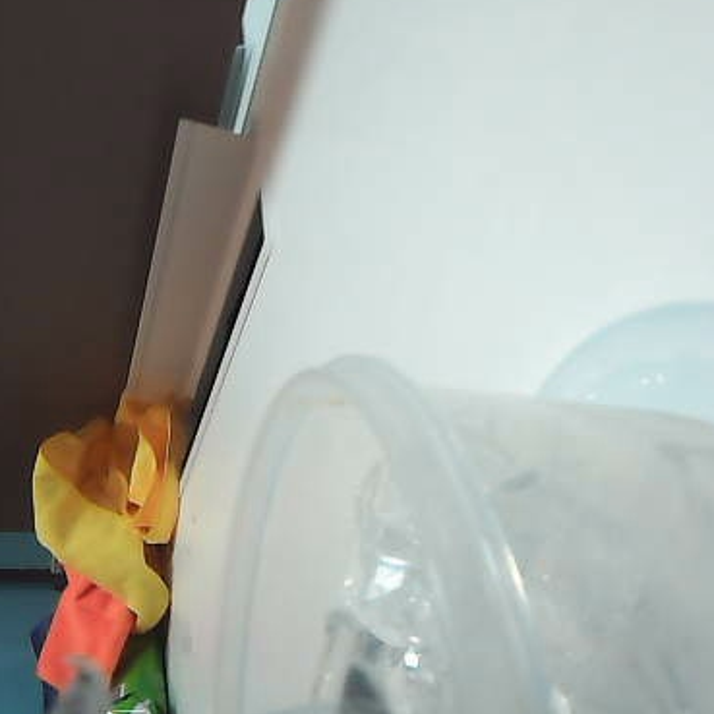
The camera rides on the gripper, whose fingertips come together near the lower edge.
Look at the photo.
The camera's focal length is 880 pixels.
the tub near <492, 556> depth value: 10 cm
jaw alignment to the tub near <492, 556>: 3 cm to the right; 1 cm up
